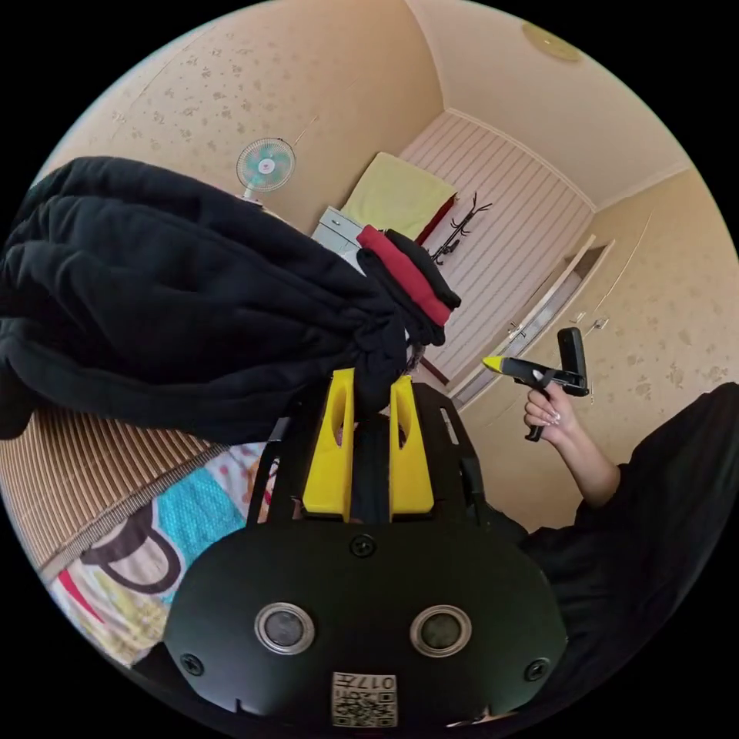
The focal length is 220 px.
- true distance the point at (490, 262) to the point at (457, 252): 39 cm.
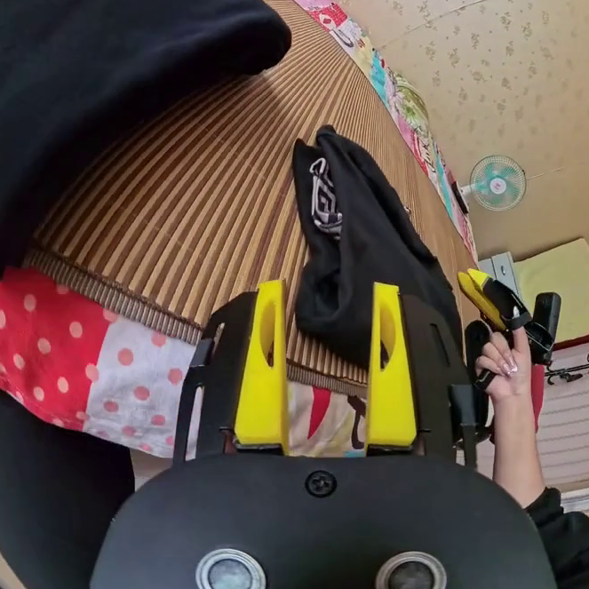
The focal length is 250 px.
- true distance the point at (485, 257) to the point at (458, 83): 182 cm.
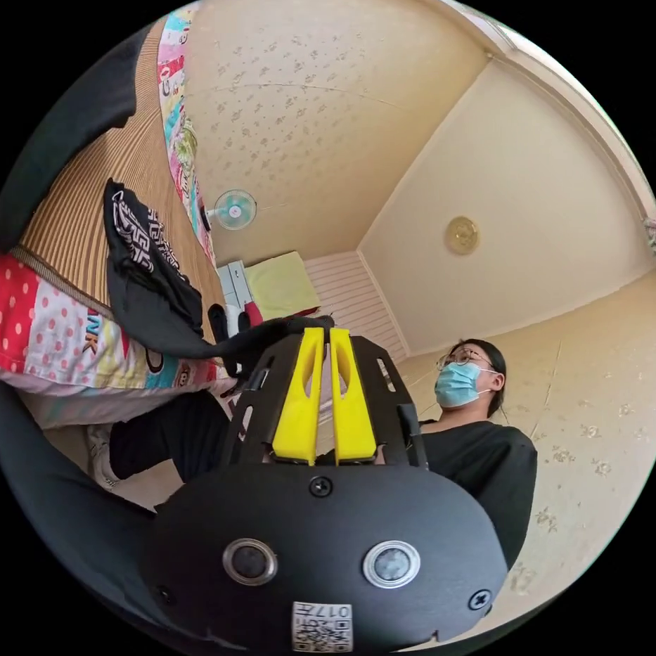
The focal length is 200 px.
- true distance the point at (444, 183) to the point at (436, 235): 68 cm.
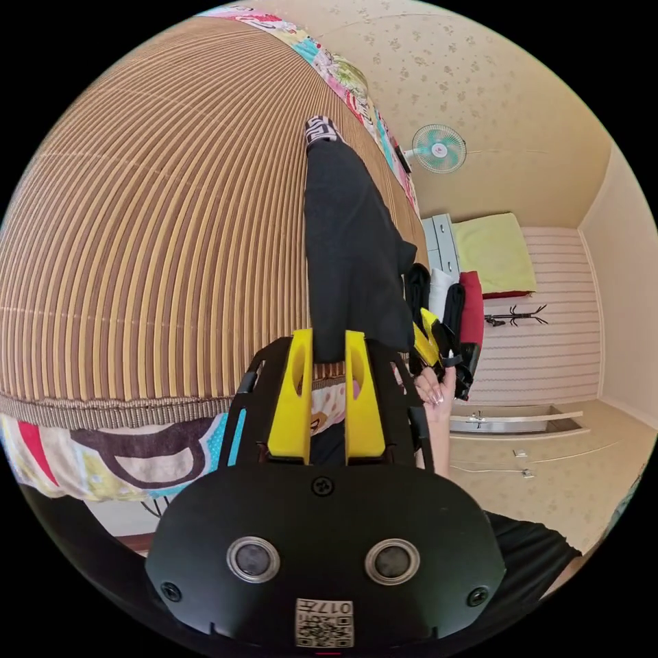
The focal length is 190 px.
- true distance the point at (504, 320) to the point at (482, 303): 202 cm.
